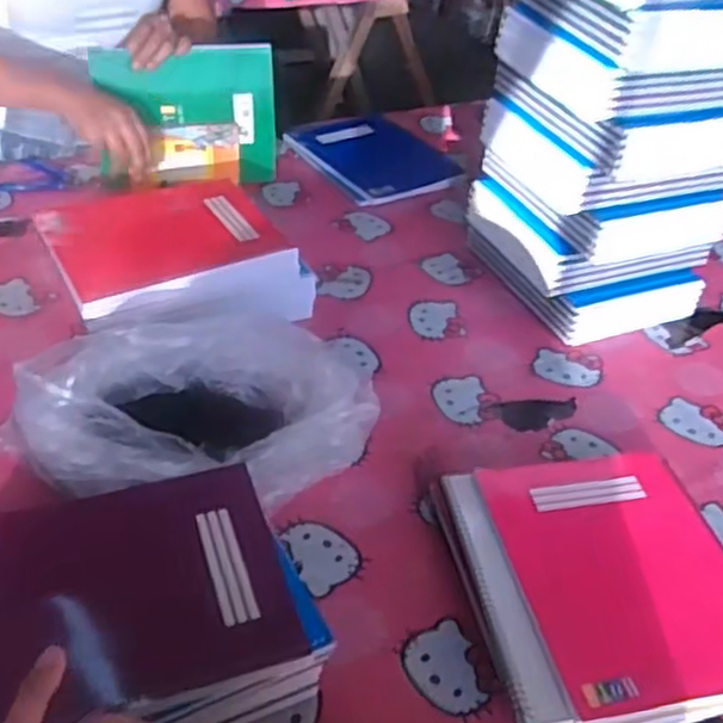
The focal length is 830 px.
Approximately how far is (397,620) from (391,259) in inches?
23.65

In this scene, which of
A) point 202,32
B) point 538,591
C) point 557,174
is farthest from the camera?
point 202,32

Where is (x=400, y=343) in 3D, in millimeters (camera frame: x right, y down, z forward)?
(49, -23, 1035)

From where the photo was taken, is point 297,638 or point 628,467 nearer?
point 297,638

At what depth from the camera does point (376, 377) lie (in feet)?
3.235

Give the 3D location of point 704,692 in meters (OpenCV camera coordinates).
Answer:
(0.262, 0.253, 0.628)

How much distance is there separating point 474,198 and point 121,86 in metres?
0.521

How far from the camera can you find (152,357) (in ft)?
2.759

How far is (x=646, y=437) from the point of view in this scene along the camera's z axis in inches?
36.06

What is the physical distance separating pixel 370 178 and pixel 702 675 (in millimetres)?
945

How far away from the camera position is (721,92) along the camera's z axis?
0.917m

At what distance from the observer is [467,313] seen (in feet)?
3.582

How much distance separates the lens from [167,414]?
981mm

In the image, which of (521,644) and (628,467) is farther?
(628,467)

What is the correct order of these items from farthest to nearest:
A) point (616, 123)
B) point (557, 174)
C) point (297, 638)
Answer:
point (557, 174), point (616, 123), point (297, 638)

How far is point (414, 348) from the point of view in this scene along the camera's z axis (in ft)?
3.365

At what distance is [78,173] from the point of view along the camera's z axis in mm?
1305

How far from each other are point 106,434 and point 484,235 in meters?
0.650

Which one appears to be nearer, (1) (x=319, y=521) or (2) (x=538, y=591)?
(2) (x=538, y=591)

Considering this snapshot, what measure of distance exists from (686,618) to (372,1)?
7.781 feet

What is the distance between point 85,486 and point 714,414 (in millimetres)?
699

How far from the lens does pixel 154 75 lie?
46.67 inches

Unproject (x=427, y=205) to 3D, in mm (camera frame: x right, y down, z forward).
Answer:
(105, -246, 1314)
